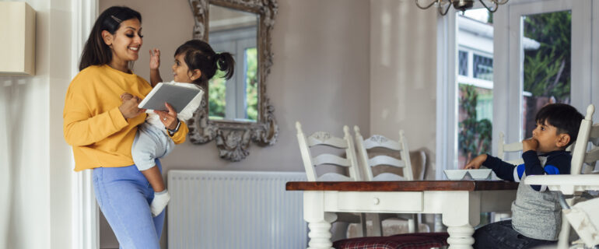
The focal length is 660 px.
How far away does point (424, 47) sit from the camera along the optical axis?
5.48m

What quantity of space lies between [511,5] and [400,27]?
946 millimetres

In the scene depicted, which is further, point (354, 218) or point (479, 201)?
point (354, 218)

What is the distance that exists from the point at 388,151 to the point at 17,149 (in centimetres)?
332

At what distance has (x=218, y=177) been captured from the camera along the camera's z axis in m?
4.09

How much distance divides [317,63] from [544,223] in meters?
3.02

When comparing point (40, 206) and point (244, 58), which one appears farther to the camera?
point (244, 58)

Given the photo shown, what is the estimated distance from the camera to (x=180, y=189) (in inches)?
151

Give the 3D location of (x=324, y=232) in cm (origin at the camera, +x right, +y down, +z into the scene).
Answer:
(10, 42, 261)

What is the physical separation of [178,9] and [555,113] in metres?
2.35

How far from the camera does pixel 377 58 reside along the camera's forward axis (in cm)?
574

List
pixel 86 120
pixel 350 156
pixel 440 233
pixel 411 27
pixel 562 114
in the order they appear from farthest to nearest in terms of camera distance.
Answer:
1. pixel 411 27
2. pixel 350 156
3. pixel 440 233
4. pixel 562 114
5. pixel 86 120

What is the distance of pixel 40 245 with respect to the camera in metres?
2.52

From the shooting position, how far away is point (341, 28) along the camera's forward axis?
5445 millimetres

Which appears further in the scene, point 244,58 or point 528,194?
point 244,58

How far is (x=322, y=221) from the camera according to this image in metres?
2.61

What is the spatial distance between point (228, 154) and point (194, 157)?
0.89ft

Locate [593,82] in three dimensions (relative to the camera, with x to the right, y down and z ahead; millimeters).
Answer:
(2066, -293, 4668)

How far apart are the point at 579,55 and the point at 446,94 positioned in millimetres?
1050

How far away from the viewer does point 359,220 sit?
4.46 metres

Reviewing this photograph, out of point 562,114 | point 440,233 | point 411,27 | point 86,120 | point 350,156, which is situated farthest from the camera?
point 411,27

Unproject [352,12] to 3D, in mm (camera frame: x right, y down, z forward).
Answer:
(441, -944, 5570)

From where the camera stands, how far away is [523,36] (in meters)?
5.01
